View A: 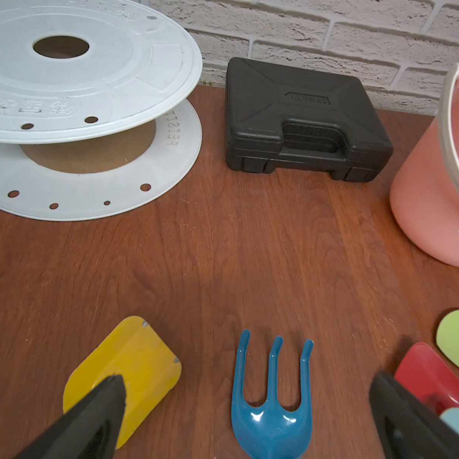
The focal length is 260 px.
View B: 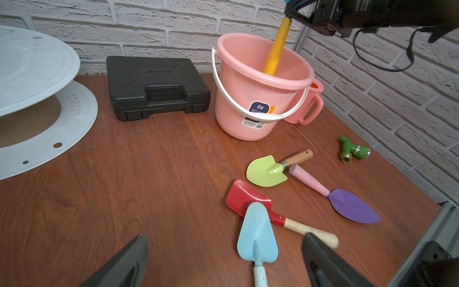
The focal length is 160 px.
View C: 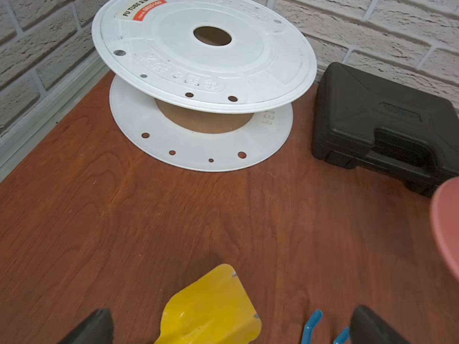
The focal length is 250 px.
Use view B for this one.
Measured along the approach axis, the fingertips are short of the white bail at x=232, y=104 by 27.0 cm.
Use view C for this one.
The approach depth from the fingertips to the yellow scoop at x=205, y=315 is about 9.4 cm.
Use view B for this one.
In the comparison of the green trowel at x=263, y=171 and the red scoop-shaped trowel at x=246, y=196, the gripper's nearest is the red scoop-shaped trowel.
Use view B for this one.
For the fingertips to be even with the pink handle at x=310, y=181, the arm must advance 23.2 cm.
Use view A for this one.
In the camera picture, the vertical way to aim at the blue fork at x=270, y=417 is down.
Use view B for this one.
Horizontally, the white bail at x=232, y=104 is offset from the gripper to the right.
